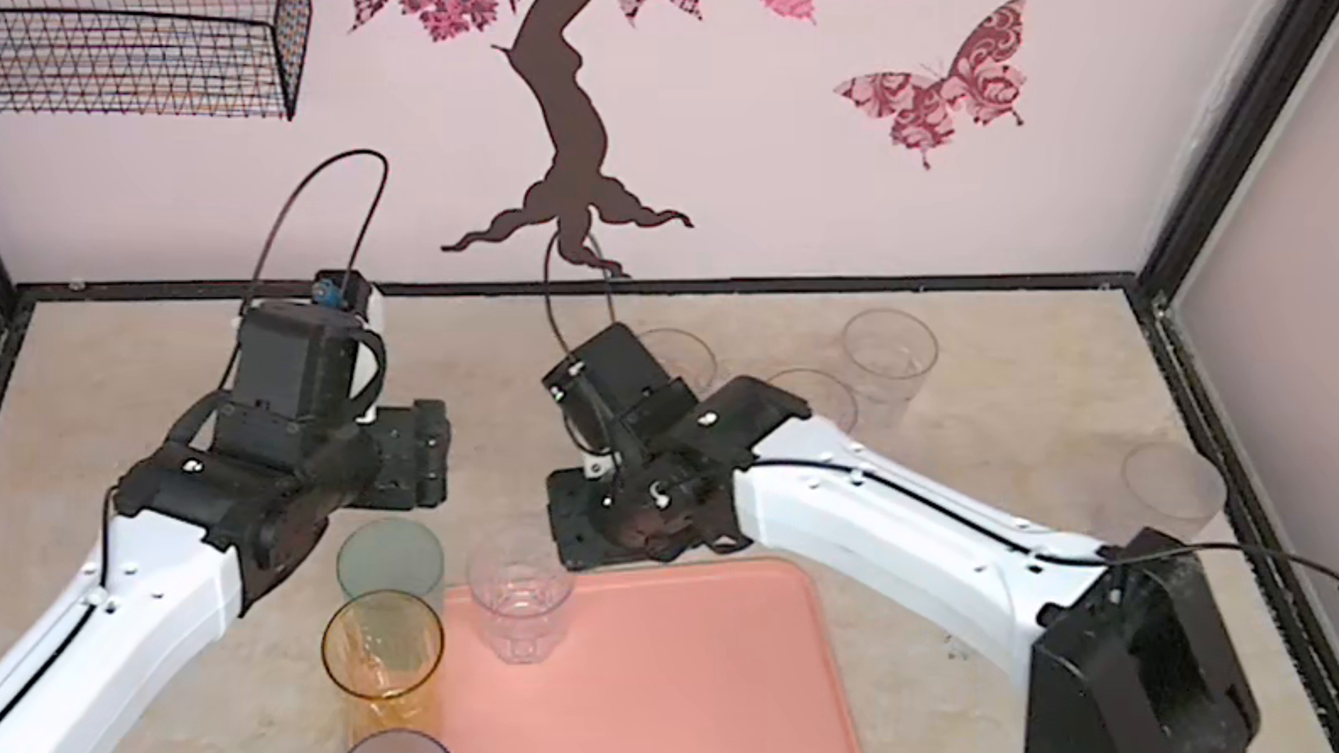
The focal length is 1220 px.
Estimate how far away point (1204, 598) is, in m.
0.529
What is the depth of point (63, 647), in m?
0.504
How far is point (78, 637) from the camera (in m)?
0.509
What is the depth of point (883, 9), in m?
1.056
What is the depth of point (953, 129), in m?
1.164
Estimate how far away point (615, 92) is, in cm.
112.3
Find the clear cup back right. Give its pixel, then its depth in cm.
(880, 360), 112.7 cm
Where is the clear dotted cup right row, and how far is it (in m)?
(1176, 485), 1.007 m
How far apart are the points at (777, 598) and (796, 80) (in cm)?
46.5
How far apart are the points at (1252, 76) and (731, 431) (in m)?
0.745
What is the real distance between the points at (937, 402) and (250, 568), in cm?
75.9
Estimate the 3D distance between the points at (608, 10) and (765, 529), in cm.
57.6
